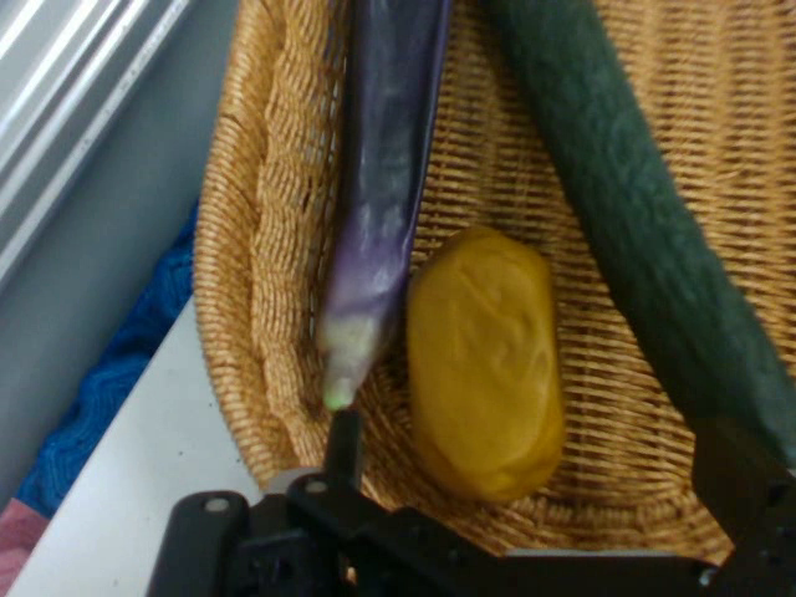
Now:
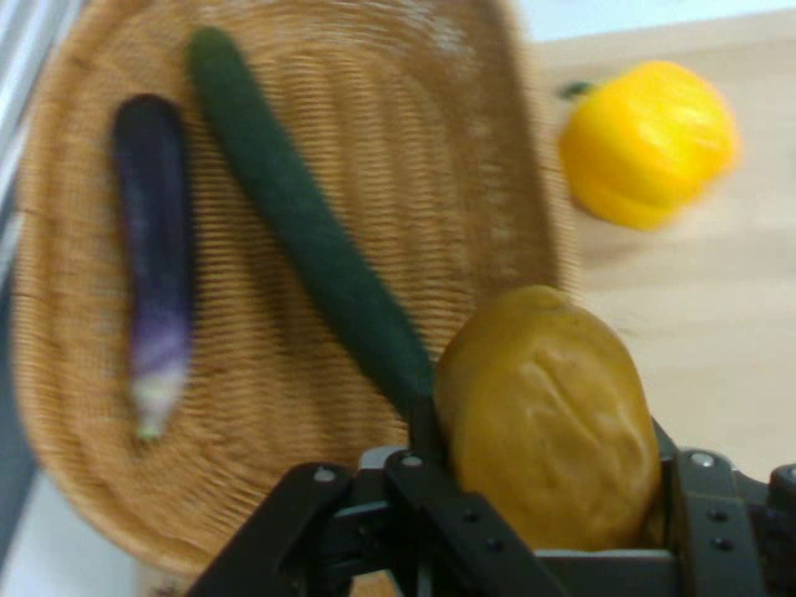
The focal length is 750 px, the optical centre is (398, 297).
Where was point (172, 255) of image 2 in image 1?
[418, 126]
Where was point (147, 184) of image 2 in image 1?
[410, 16]
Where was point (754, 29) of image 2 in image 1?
out of view
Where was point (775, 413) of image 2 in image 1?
out of view
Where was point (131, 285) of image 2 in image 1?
[350, 151]
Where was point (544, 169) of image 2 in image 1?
out of view
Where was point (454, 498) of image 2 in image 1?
on the gripper
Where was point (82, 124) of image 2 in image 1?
out of view
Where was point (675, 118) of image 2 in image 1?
out of view
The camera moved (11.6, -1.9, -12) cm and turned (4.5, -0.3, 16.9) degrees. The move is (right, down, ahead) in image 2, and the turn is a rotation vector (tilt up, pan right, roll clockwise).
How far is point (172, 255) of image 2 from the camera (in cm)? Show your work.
Match in image 1: (418, 126)
Lens distortion: small
Corrected for the turn = (418, 126) rotated by (-4.5, 0.3, -16.9) degrees = (380, 187)
Shift in x = 380 - 172 = 208 px
Pixels from centre = 380 - 398 = -18 px
Depth = (focal length · move right - pixels from centre · move ahead) / shift = (750 · 11.6 - (-18) · (-12)) / 208 = (8700 - 216) / 208 = 8484 / 208 = 40.8 cm
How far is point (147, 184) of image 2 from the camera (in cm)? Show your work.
Match in image 1: (410, 16)
Lens distortion: small
Corrected for the turn = (410, 16) rotated by (-4.5, 0.3, -16.9) degrees = (342, 88)
Shift in x = 342 - 147 = 195 px
Pixels from centre = 342 - 398 = -56 px
Depth = (focal length · move right - pixels from centre · move ahead) / shift = (750 · 11.6 - (-56) · (-12)) / 195 = (8700 - 672) / 195 = 8028 / 195 = 41.2 cm
